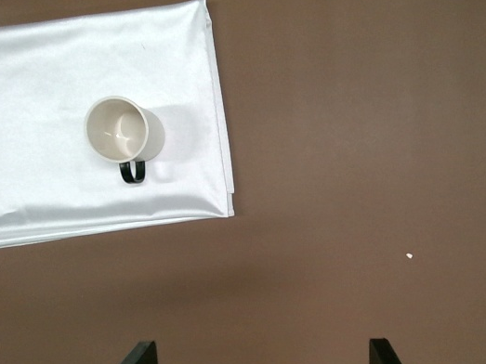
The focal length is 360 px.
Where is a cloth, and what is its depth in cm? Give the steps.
Location: (54, 189)
Opposite edges: (84, 15), (113, 230)
Size in the image = √((113 − 84)² + (230 − 15)²) = 217 px
Actual size ≈ 35.4 cm
Depth = focal length × actual size / size in the image = 360 × 35.4 / 217 = 58.7 cm
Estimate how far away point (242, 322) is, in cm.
63.5
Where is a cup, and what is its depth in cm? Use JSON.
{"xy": [125, 134], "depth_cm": 60.1}
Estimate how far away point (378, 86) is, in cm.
58.9
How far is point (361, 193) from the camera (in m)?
0.609
